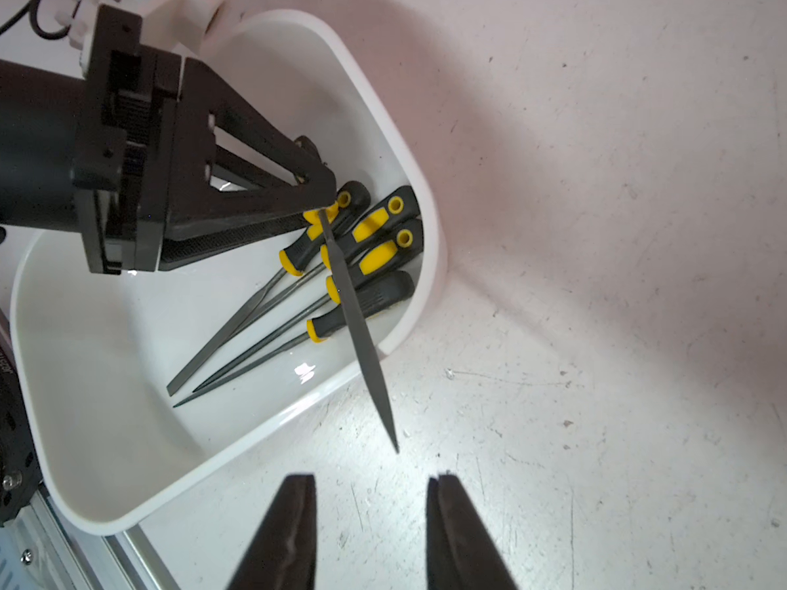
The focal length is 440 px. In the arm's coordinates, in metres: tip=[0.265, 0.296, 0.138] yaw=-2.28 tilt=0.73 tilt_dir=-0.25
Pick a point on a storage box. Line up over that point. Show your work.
Storage box: at (97, 389)
Spot straight below the gripper: (478, 409)
Offset right in the picture ≈ -0.222 m
Offset up in the picture ≈ 0.001 m
Picture right, in the arm's axes = (cos(yaw), sin(yaw)) = (cos(-2.28), sin(-2.28)) = (-0.651, -0.759)
Picture up, in the arm's axes = (-sin(yaw), cos(yaw)) = (0.759, -0.651)
Move = offset right · picture right + offset up · picture up = -0.222 · (-0.651, -0.759) + 0.001 · (0.759, -0.651) = (0.145, 0.168) m
Goal = tip + move = (0.265, 0.296) + (0.145, 0.168) = (0.410, 0.464) m
Length of the move = √(0.145² + 0.168²) = 0.222 m
Lined up already (within 0.02 m)? 0.222 ≥ 0.02, so no
